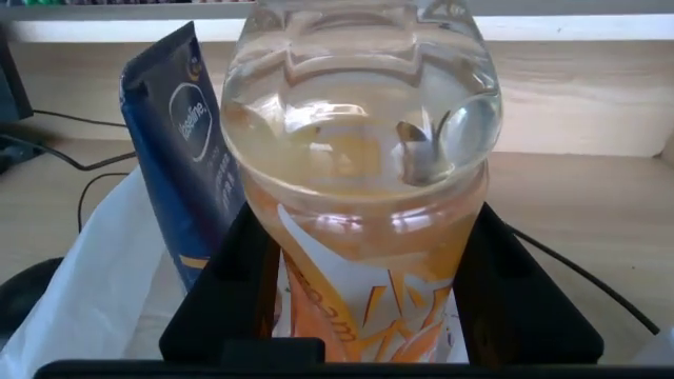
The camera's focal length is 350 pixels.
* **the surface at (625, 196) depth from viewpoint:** 0.356 m
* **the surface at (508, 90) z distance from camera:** 0.391 m
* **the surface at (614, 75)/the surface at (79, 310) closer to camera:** the surface at (79, 310)
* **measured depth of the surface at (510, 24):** 0.276 m
